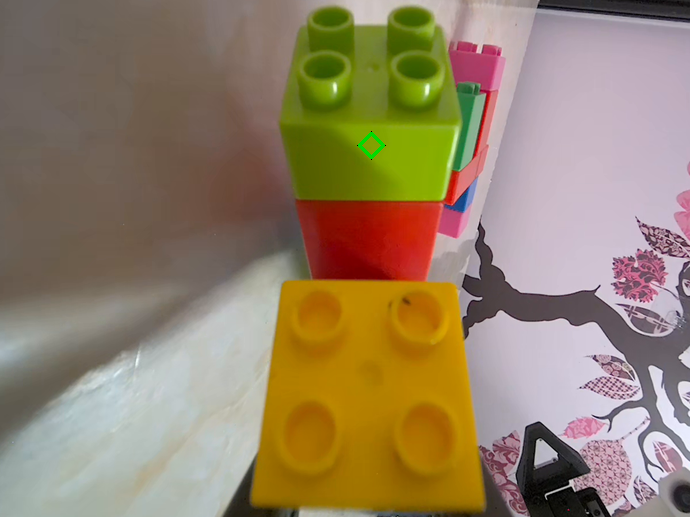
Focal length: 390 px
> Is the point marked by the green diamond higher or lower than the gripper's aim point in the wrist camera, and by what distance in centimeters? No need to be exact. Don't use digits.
up seven centimetres
